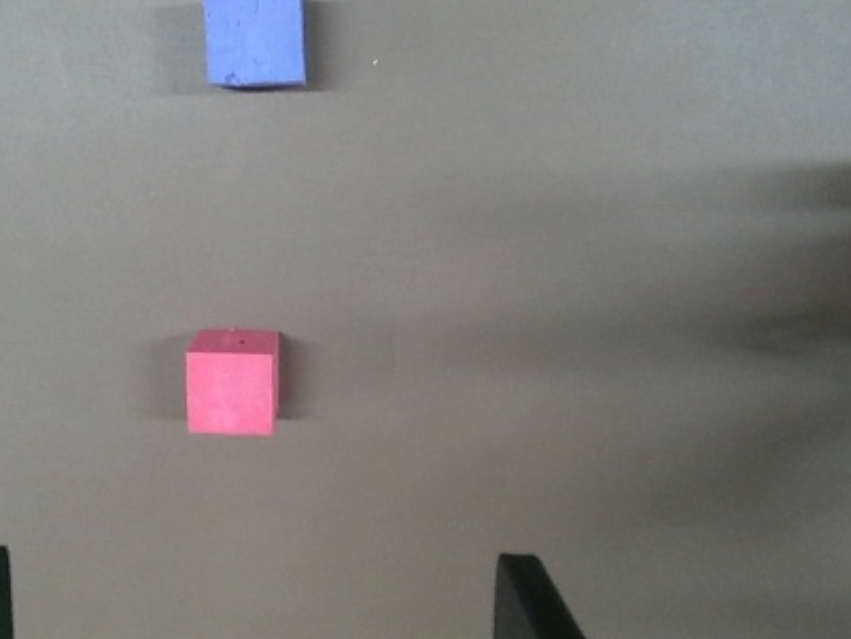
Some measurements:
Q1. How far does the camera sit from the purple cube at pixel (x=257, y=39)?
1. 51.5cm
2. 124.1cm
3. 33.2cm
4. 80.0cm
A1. 1

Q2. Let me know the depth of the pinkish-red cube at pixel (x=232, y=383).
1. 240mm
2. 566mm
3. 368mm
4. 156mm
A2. 2

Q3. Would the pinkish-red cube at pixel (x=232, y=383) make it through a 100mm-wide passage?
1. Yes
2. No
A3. 1

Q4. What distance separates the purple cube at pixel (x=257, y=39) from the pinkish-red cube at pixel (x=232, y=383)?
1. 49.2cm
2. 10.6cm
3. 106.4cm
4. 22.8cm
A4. 4

